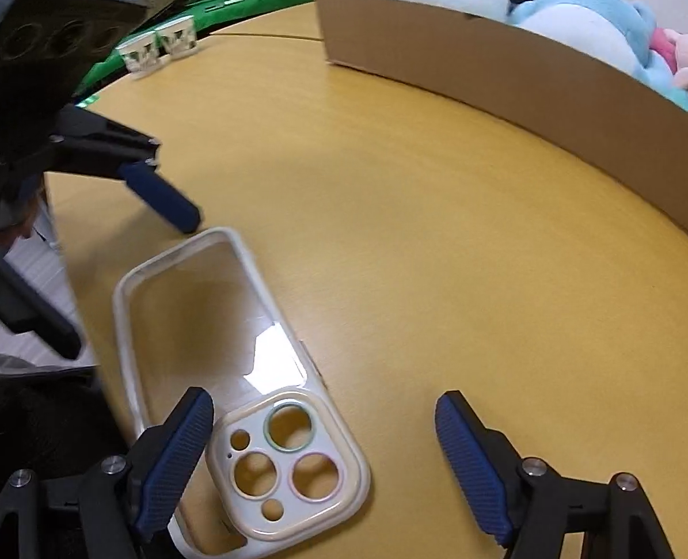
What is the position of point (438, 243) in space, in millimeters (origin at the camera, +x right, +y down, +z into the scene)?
(46, -18, 166)

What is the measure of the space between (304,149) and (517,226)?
5.57 inches

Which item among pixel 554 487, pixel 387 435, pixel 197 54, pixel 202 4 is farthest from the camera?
pixel 202 4

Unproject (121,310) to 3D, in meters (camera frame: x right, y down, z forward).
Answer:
(-0.111, 0.015, 0.153)

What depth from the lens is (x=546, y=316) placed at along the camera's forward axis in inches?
5.40

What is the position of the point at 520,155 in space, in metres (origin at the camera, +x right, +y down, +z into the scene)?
(0.120, -0.085, 0.210)

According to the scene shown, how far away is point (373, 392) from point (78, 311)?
0.17m

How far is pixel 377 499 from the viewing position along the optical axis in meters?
0.10

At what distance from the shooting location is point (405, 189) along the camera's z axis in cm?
19.1

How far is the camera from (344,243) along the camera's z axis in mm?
170

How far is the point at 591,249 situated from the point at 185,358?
0.683 ft

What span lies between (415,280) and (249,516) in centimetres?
11.5

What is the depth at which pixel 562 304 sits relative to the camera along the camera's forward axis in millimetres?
140

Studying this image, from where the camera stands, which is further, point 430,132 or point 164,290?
point 430,132

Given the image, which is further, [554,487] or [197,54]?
[197,54]

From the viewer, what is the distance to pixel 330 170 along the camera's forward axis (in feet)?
0.68

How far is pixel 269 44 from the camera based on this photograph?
16.80 inches

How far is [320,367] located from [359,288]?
0.04m

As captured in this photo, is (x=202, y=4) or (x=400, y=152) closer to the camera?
(x=400, y=152)

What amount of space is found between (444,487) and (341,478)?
3.5 centimetres

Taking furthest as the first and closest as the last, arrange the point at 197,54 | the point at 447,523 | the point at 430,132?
the point at 197,54 → the point at 430,132 → the point at 447,523

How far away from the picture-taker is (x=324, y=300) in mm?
151

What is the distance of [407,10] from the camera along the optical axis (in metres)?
0.22
